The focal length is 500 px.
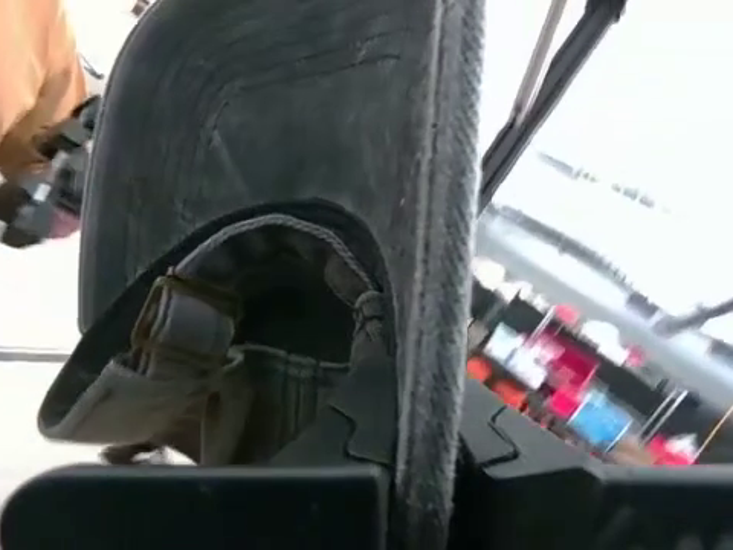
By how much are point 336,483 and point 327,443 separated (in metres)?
0.03

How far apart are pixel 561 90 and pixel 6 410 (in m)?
2.36

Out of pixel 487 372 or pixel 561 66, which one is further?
pixel 487 372

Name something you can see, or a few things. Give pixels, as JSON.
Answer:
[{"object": "inner strap", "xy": [187, 330]}]

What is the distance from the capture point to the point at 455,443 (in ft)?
0.20

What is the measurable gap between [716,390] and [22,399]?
4904 millimetres

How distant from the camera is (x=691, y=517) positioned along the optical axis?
0.117ft

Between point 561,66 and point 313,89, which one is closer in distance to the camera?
point 313,89

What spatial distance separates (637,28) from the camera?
8.961 feet

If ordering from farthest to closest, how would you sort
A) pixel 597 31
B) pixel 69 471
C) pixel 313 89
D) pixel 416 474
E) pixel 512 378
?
pixel 512 378, pixel 597 31, pixel 313 89, pixel 416 474, pixel 69 471

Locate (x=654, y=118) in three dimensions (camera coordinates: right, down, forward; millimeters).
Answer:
(1817, -989, 3172)

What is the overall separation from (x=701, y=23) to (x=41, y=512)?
10.478 ft

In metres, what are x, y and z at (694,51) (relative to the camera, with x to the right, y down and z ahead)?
(1.693, -1.158, 2.604)

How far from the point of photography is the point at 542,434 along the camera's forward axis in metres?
0.07

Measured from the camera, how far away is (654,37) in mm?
2701

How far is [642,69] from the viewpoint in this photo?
293.2 cm

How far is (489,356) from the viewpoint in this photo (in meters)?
2.77

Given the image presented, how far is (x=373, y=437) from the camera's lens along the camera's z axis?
64 mm
